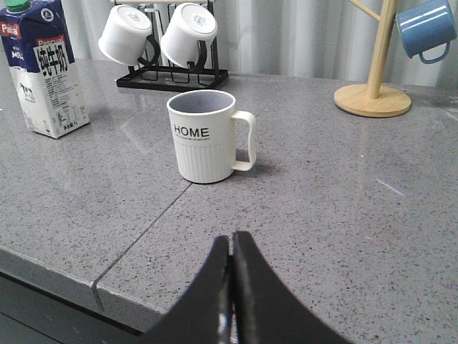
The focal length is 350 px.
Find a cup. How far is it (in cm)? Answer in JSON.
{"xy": [202, 115], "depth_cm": 39.2}
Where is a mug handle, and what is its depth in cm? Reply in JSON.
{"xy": [239, 115], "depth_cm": 41.4}
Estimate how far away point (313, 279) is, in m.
0.308
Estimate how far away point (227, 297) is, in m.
0.082
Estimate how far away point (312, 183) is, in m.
0.432
